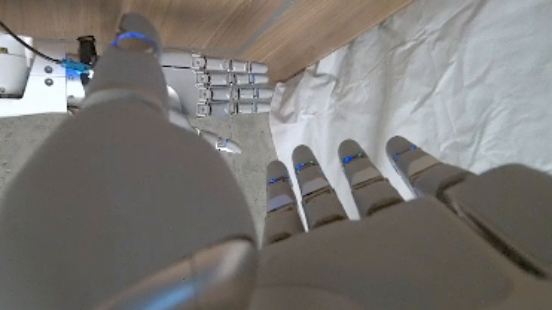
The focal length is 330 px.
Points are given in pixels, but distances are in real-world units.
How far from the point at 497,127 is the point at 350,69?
0.368 m

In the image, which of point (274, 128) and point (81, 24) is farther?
point (274, 128)

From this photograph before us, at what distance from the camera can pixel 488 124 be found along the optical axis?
0.560 metres

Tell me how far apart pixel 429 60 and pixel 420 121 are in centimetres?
10.6

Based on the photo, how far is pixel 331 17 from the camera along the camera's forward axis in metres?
0.661

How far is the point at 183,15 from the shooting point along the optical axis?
21.85 inches

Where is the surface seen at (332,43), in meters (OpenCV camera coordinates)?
(0.135, -0.248, 0.798)

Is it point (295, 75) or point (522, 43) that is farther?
point (295, 75)

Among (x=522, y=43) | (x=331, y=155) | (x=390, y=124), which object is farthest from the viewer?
(x=331, y=155)

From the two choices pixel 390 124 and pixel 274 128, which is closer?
pixel 390 124

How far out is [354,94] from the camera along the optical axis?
830 millimetres

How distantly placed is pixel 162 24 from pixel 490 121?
577mm

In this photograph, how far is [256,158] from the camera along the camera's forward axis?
999mm

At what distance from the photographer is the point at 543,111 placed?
0.504m

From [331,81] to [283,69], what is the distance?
0.452ft

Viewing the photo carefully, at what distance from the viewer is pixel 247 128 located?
1.000 metres

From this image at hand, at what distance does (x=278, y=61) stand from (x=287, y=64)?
42mm

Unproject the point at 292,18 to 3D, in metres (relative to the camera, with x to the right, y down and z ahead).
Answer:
(0.030, -0.245, 0.638)

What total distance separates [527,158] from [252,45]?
21.00 inches

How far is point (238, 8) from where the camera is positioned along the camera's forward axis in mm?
562

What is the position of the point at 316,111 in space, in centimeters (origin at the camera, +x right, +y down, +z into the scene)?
(11.0, -11.5, 93.1)

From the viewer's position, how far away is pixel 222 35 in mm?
657

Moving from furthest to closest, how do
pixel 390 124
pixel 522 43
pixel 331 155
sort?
pixel 331 155
pixel 390 124
pixel 522 43
